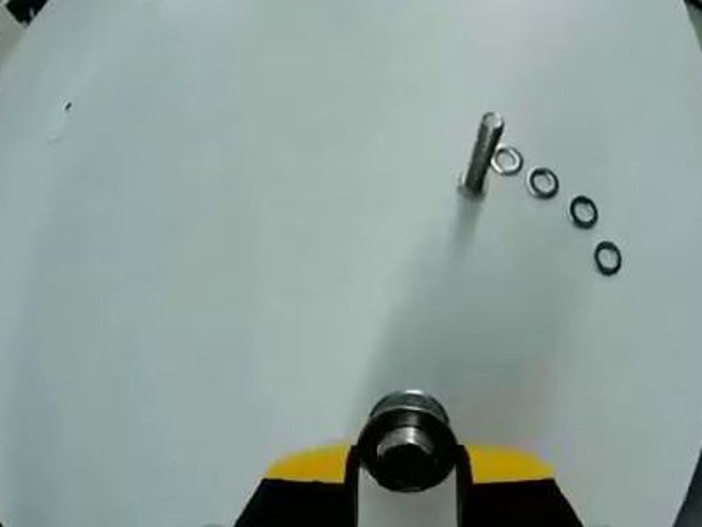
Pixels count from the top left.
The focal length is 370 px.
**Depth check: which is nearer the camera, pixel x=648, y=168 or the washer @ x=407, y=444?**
The nearer to the camera, of pixel x=648, y=168 and the washer @ x=407, y=444, is the washer @ x=407, y=444.

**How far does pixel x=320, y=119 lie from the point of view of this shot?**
Pixel x=320, y=119 is at a depth of 21.2 centimetres.

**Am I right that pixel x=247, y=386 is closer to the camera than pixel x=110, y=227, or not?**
Yes

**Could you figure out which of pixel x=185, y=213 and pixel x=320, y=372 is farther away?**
Measured from the camera, the farther of pixel x=185, y=213 and pixel x=320, y=372 is pixel x=185, y=213.

